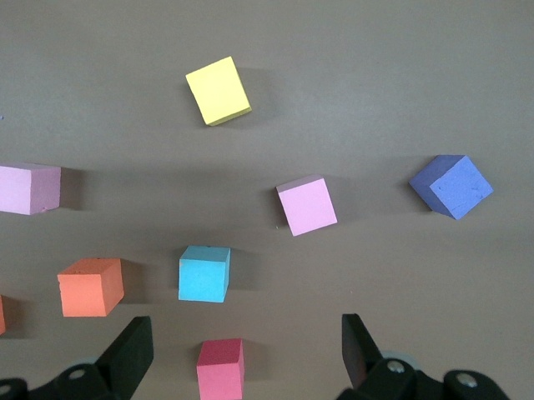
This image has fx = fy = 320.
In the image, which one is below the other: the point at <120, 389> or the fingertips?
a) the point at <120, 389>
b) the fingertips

a) the point at <120, 389>

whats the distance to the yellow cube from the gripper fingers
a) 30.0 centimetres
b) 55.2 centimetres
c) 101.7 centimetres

a) 30.0 centimetres

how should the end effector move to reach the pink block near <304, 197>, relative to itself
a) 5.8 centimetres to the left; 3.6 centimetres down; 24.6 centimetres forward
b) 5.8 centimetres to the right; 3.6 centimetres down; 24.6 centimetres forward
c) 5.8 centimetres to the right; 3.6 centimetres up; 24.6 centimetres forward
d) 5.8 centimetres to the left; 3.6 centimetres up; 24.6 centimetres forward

c) 5.8 centimetres to the right; 3.6 centimetres up; 24.6 centimetres forward

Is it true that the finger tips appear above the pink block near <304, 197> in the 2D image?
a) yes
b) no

b) no

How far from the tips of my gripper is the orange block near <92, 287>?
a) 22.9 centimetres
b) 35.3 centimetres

b) 35.3 centimetres

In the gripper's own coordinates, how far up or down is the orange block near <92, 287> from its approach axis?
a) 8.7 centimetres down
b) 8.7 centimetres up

a) 8.7 centimetres down

